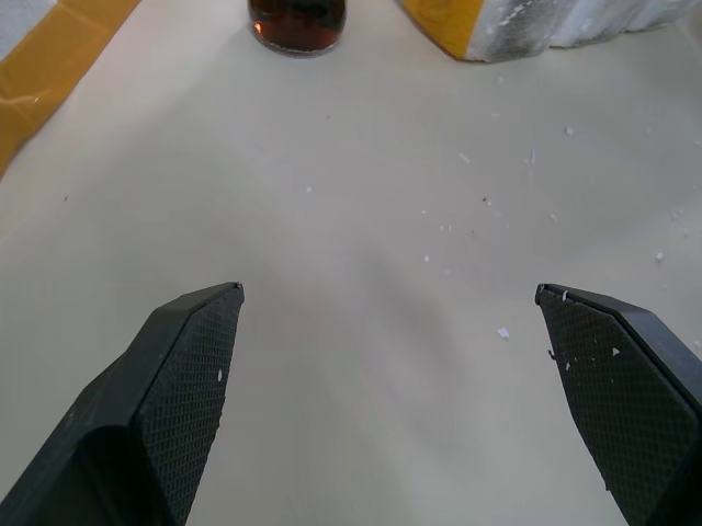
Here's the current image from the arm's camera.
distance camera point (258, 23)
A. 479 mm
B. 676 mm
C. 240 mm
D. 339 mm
C.
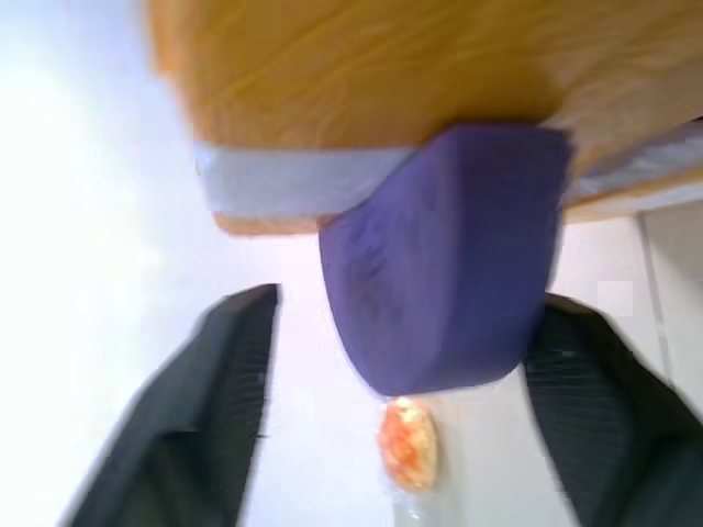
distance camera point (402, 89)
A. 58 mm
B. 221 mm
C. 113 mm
A.
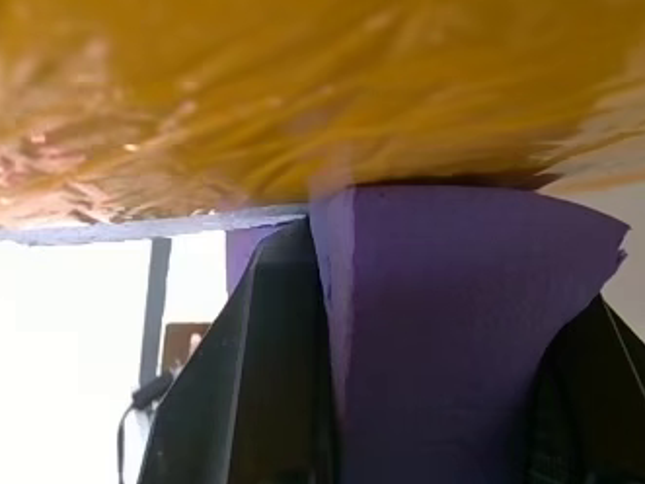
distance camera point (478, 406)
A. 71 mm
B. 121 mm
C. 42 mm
A.
